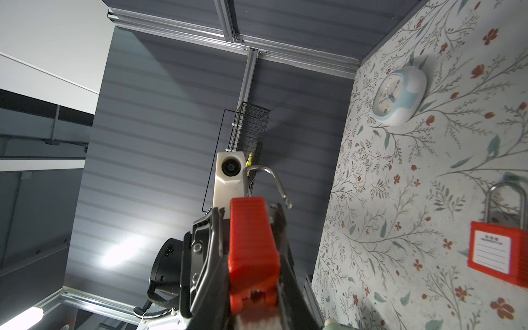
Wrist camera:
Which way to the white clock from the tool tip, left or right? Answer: right
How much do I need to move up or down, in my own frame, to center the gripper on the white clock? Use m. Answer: up: 0.048
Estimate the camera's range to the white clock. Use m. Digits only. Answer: 0.322
